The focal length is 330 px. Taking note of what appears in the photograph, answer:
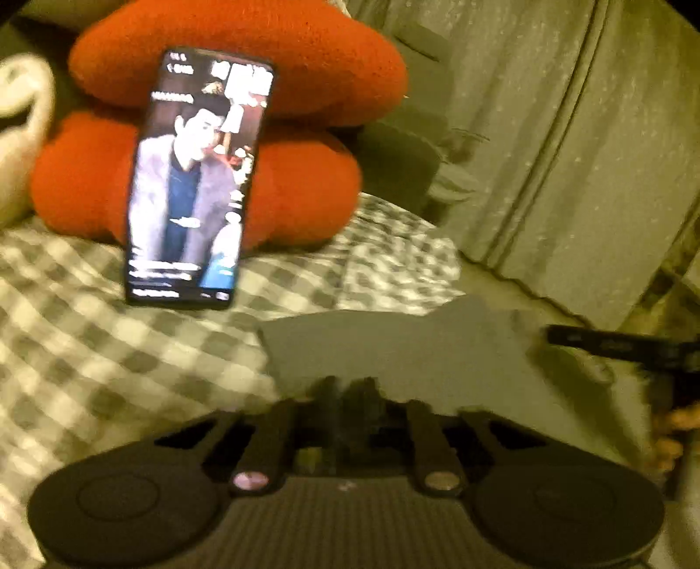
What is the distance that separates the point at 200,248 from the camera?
0.175m

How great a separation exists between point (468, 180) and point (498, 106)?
0.570 m

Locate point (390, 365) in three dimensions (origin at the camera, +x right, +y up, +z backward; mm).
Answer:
(27, -33, -189)

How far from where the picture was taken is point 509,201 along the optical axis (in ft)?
4.890

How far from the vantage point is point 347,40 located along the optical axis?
17.1 cm

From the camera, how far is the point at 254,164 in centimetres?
17.2

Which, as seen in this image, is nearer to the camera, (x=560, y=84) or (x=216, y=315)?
(x=216, y=315)

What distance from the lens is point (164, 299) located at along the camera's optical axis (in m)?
0.173

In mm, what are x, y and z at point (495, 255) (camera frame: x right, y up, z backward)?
(817, 290, -1638)

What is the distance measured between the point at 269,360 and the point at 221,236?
0.251 ft

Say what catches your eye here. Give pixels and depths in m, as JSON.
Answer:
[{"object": "lit phone", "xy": [192, 184], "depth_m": 0.159}, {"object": "checkered sheet", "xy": [88, 350], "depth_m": 0.129}, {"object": "grey garment", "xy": [393, 350], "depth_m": 0.200}]

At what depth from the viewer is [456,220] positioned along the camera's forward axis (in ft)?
5.312

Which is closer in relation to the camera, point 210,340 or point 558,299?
point 210,340

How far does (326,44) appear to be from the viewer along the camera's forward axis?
0.528 feet

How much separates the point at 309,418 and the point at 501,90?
1.780 m

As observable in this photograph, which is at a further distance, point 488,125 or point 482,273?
point 482,273

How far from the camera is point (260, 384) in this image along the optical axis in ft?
0.522

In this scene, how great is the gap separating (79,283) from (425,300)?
282 millimetres
